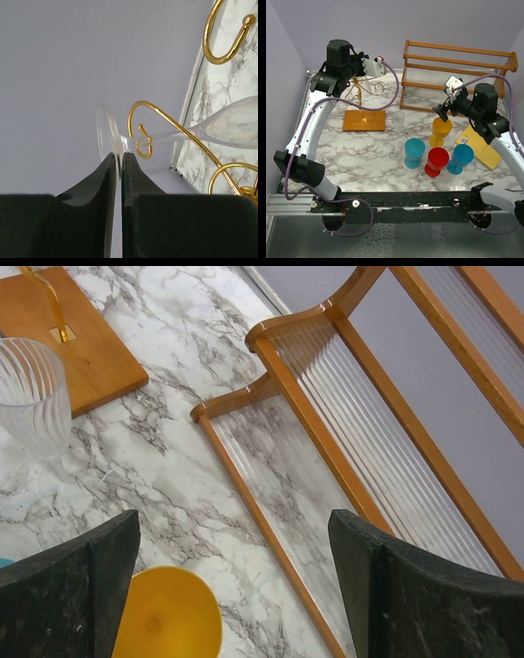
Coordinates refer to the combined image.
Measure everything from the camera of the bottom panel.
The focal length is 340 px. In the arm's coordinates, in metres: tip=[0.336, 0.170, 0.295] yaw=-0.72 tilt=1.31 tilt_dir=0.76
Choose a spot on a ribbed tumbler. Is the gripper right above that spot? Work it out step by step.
Ribbed tumbler: pixel (21, 391)
Spot straight below the gripper: (162, 583)
Offset right in the image ~ -0.133 m
Offset up in the image ~ 0.116 m
Image right, in the arm's axes = (cos(yaw), sin(yaw)) = (cos(-0.72), sin(-0.72)) = (0.752, -0.659)
Image up, in the arm's axes = (-sin(yaw), cos(yaw)) = (0.659, 0.752)
Move = offset right * image right + offset up * image up = -0.133 * (0.752, -0.659) + 0.116 * (0.659, 0.752) = (-0.024, 0.175) m
Goal = tip + move = (0.336, 0.170) + (-0.024, 0.175) = (0.312, 0.345) m
Length of the move = sqrt((-0.024)**2 + 0.175**2) = 0.177 m
Lined up (within 0.02 m)? 0.177 >= 0.02, so no
